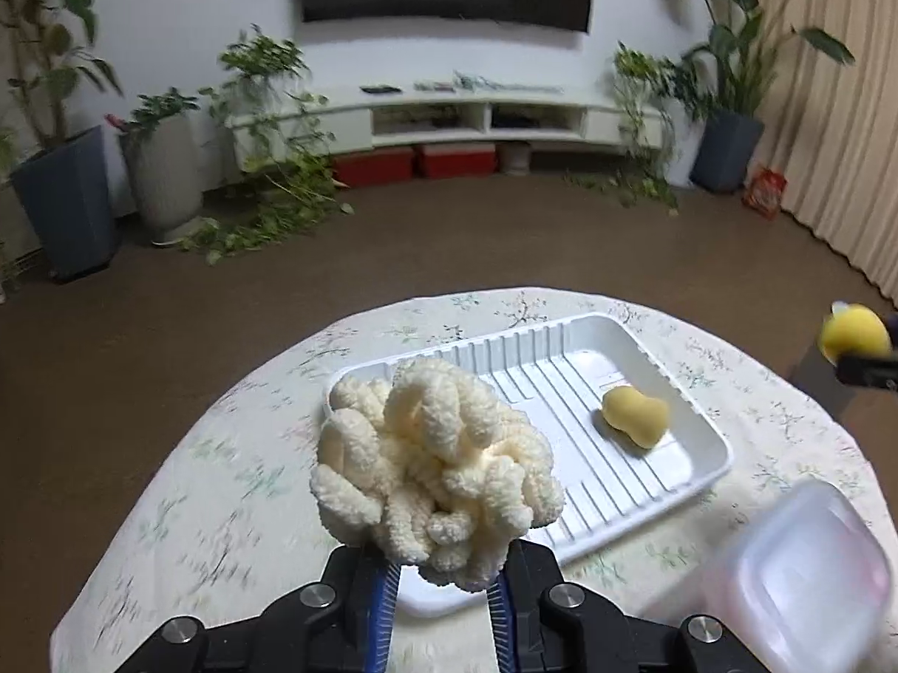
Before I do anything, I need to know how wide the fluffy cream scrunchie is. 0.054 m
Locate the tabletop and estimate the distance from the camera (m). column 236, row 497, 0.297 m
